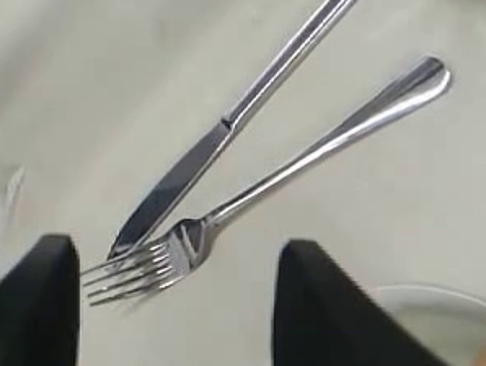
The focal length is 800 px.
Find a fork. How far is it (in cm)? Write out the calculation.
Position in the image: (157, 263)
Edge pixels: (90, 301), (450, 77)
Size in the image = √((450 − 90)² + (301 − 77)²) = 424 px
Physical size ≈ 21.3 cm
Distance from the camera = focal length × physical size ÷ size in the image = 800 × 21.3 ÷ 424 = 40.2 cm
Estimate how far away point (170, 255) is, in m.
0.406
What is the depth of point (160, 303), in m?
0.399
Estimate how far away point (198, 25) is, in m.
0.452
